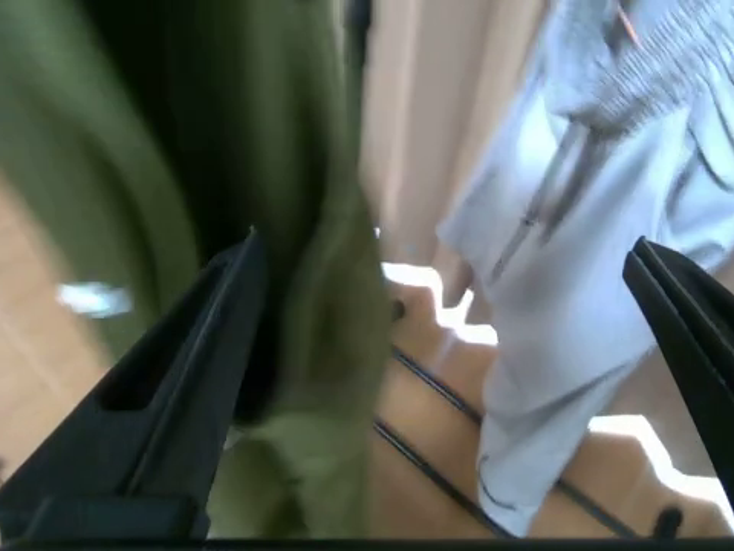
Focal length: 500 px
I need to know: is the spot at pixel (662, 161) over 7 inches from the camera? Yes
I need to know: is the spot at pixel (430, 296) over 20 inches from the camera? Yes
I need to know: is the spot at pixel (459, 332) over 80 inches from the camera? No
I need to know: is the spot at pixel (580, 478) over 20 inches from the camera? Yes
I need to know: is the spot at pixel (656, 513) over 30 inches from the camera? Yes
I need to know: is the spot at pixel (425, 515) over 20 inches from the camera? Yes
